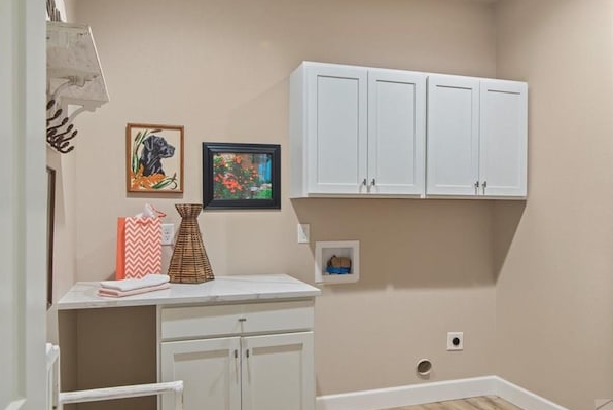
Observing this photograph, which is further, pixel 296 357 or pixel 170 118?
pixel 170 118

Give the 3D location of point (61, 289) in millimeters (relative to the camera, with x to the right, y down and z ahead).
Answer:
(-1051, 361, 2125)

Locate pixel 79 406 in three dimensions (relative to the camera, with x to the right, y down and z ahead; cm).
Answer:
(-120, 107, 262)

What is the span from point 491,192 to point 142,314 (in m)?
2.18

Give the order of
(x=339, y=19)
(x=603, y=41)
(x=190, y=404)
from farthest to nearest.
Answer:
(x=339, y=19) → (x=603, y=41) → (x=190, y=404)

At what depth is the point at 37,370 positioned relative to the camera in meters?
0.93

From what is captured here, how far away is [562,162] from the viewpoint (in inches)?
114

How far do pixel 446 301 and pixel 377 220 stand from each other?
75 centimetres

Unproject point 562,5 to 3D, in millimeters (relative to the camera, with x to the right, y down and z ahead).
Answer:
(1489, -1162, 2890)

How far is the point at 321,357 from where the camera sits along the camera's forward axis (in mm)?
3052

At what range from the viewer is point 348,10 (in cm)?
313

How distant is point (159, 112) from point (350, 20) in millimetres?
1323

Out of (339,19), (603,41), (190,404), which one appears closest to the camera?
(190,404)

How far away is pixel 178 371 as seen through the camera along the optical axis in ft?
7.17

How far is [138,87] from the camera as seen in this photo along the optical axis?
2.74 m

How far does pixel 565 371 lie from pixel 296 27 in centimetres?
257

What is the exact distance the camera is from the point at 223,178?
2.87m

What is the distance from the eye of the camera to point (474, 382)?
3344 millimetres

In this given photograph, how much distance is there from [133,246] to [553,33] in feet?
8.80

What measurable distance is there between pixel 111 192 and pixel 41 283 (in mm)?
1837

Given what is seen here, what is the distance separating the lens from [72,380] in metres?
2.50

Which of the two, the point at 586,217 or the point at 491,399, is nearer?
the point at 586,217

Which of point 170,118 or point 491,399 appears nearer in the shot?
point 170,118
